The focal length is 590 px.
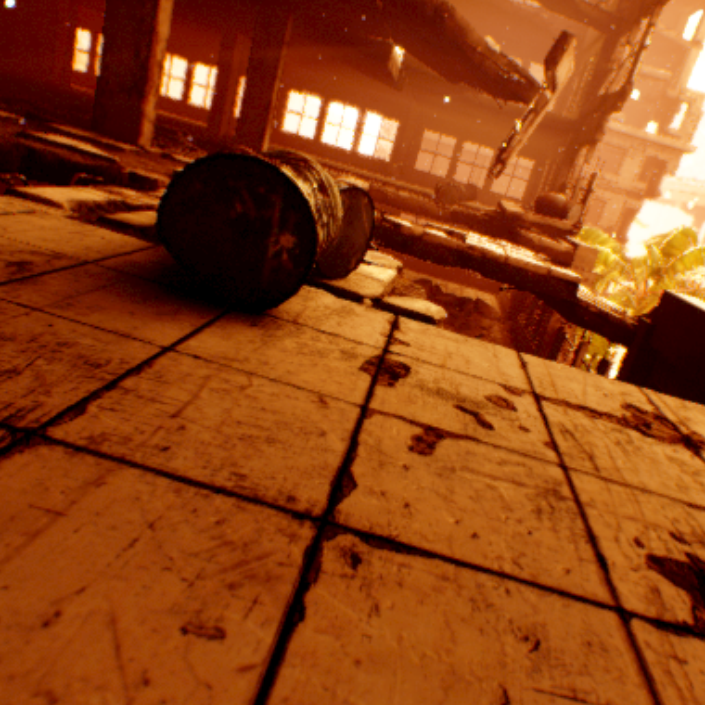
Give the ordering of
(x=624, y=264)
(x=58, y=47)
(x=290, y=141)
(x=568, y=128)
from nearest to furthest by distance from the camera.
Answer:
1. (x=568, y=128)
2. (x=58, y=47)
3. (x=624, y=264)
4. (x=290, y=141)

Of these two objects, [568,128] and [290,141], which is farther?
[290,141]

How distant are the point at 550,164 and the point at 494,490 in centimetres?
1977

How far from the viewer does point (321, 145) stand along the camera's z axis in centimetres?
2159

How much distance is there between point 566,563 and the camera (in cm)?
114

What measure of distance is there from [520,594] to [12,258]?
1.88m

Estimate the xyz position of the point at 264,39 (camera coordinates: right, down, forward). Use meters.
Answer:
(-1.67, -6.04, 11.56)

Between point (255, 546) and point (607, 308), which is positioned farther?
point (607, 308)

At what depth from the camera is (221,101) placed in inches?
660

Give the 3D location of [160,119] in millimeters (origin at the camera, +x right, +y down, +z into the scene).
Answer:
(-4738, -5802, 15084)

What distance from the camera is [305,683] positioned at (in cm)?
76

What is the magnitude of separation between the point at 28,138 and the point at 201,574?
5.99 meters

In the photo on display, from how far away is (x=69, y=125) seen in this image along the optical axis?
748 centimetres

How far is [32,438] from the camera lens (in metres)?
1.11

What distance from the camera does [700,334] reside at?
593 cm

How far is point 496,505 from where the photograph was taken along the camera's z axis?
1.29 metres

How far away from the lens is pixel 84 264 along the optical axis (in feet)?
7.13

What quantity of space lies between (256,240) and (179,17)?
1766 centimetres

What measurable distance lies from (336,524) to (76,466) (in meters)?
0.46

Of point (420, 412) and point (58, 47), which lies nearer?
point (420, 412)

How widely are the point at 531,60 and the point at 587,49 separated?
2.26 meters

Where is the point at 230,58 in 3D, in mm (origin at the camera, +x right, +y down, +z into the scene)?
(-3271, -8032, 16404)

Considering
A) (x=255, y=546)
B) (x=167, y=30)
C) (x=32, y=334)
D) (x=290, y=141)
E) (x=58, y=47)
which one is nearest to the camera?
(x=255, y=546)
